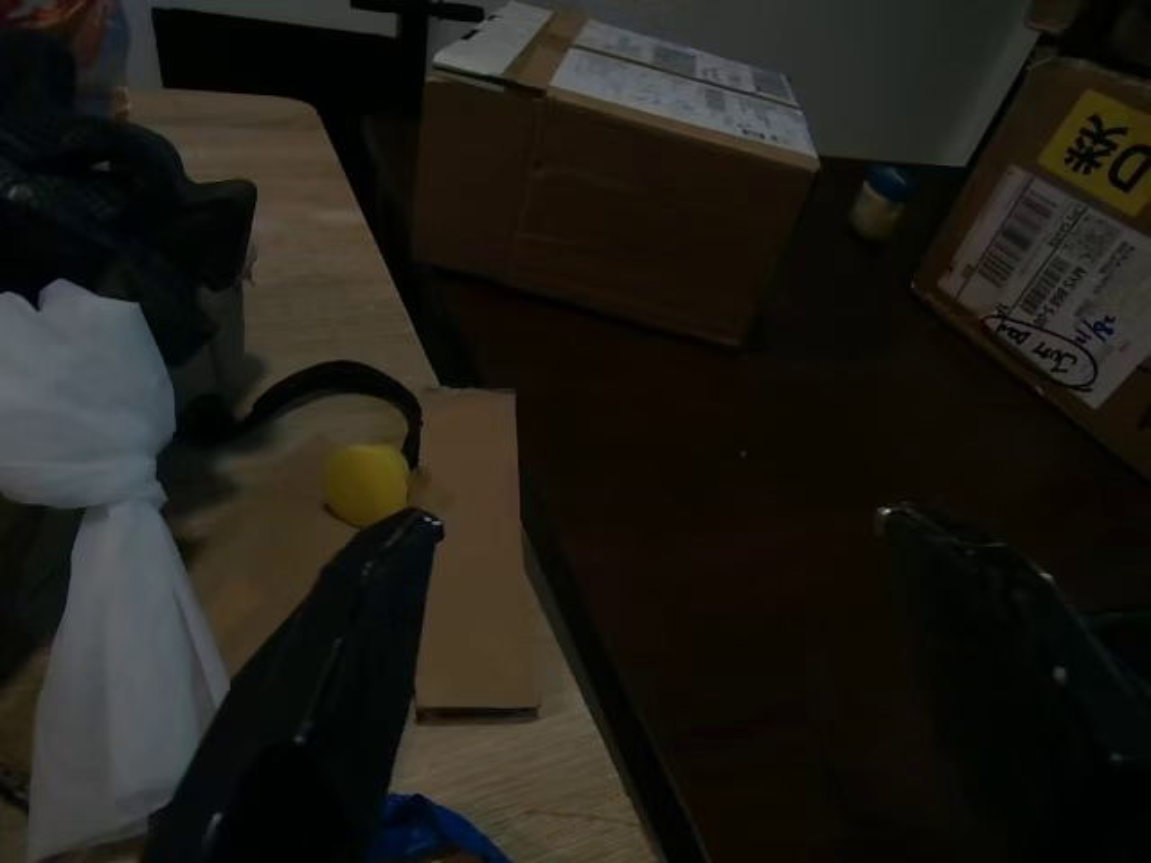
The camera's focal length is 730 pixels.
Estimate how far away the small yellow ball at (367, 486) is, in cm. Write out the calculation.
Physical size ≈ 2.9 cm
Edges: (322, 486), (409, 486)
Size in the image = 409 − 322 = 87 px
Depth = focal length × physical size ÷ size in the image = 730 × 2.9 ÷ 87 = 24.3 cm
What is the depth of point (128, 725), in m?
0.162
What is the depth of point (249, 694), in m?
0.070
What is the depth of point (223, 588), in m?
0.221
